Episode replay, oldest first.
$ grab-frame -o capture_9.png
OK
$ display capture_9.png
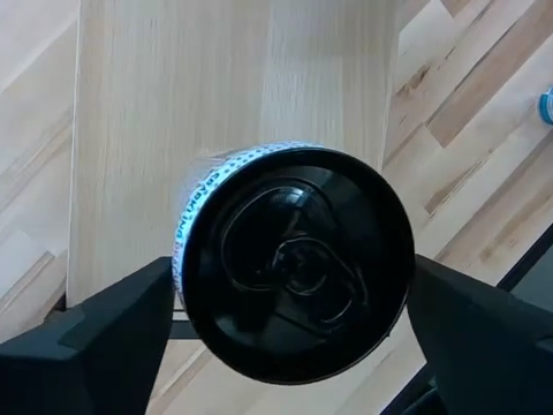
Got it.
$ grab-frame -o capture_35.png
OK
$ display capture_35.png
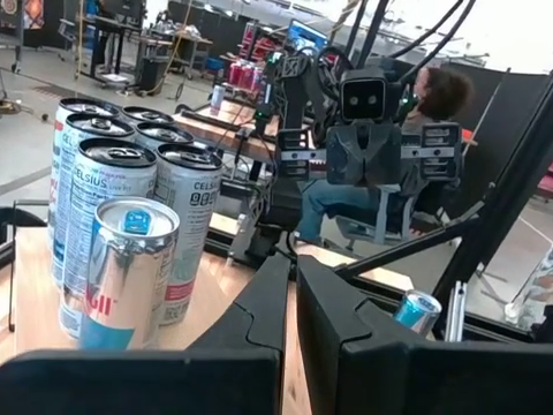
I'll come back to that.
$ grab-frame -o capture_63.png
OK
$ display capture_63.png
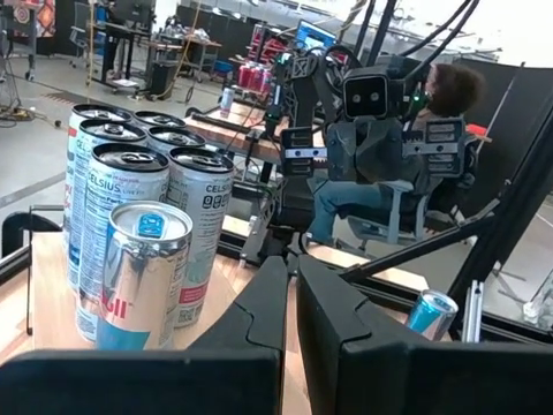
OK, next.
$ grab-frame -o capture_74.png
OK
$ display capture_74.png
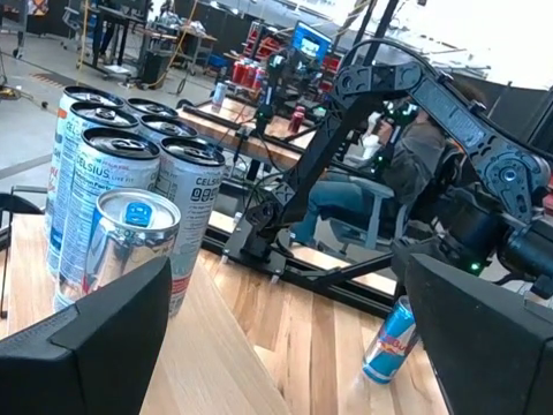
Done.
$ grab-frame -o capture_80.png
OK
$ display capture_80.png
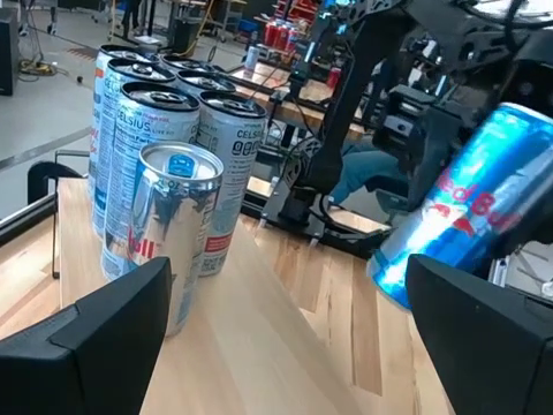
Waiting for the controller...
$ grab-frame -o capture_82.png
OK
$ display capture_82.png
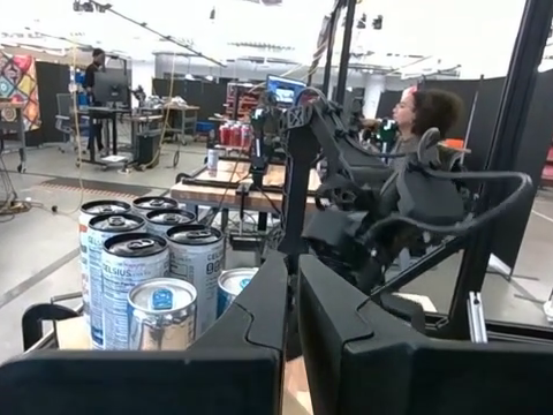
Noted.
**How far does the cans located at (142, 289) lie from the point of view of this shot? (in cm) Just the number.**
28.5

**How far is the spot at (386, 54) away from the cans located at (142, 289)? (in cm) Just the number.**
533.0

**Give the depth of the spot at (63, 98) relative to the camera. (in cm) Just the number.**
552.1

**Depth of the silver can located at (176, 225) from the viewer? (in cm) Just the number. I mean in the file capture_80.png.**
22.3

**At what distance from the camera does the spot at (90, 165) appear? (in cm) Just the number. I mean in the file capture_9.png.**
20.7

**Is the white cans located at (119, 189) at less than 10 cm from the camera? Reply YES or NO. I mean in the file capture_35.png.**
NO

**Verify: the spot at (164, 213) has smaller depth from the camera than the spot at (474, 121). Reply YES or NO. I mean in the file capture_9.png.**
YES

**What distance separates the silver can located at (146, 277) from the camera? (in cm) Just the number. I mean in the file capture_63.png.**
22.2

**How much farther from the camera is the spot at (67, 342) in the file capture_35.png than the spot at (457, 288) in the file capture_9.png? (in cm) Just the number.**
20.6

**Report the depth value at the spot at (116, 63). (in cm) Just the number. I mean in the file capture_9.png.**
20.5

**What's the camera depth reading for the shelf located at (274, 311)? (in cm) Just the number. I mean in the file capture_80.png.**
33.7

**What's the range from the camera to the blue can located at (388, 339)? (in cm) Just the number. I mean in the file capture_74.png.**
56.6

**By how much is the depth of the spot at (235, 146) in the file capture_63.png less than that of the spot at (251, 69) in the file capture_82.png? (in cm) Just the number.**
346.5

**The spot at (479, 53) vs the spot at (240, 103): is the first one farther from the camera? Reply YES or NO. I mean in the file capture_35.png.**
YES

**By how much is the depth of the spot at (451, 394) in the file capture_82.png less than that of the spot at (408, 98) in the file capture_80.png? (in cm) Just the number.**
26.9

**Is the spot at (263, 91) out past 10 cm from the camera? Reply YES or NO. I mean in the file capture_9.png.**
YES

